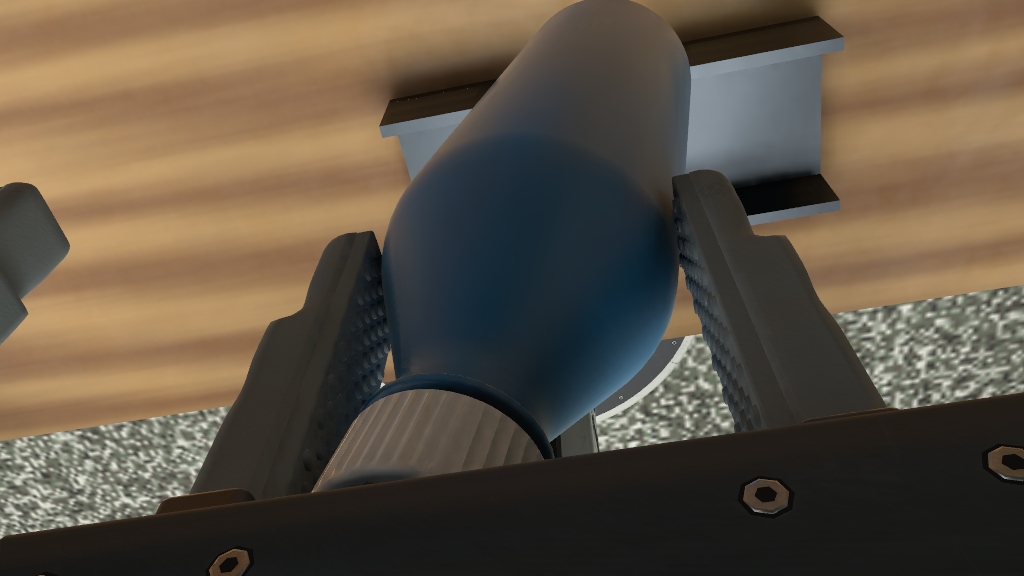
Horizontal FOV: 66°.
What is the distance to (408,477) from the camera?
3.57 inches

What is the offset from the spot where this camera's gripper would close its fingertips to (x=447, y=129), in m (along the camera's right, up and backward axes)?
(-0.038, 0.075, -0.254)

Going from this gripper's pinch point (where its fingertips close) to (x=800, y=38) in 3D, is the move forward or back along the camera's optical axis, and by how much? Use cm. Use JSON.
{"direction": "forward", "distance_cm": 20.4}

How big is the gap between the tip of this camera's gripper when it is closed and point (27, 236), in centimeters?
11.8

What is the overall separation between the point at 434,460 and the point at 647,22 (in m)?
0.193

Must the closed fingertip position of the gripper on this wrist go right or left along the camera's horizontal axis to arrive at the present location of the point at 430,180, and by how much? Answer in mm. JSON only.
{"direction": "left", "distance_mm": 18}

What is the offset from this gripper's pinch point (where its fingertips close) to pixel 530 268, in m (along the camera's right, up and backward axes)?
(0.000, -0.006, 0.038)

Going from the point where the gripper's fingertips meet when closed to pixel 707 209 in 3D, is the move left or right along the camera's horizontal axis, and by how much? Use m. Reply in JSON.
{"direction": "right", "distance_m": 0.031}

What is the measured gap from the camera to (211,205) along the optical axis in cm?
45.2

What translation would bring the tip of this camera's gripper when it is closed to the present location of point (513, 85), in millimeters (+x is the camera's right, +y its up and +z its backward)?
(-3, 37, -16)

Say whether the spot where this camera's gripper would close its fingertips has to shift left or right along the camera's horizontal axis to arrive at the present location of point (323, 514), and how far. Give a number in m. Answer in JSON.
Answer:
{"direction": "left", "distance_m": 0.022}

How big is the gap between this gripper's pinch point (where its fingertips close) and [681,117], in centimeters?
7.3

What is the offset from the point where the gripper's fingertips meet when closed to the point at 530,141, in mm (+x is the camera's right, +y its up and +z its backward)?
(0, 17, 21)

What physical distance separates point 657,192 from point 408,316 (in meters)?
0.056

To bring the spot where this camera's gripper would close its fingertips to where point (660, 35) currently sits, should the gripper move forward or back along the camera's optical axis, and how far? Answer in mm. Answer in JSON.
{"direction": "forward", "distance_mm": 80}

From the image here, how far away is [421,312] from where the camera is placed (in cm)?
12.6

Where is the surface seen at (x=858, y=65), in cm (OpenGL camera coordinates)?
(17.7, 11.4, -40.4)

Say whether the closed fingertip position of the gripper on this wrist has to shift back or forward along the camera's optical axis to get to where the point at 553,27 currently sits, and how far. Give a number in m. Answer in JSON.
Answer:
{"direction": "forward", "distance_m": 0.073}

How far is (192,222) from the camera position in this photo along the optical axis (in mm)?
458

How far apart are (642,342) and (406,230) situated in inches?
1.87
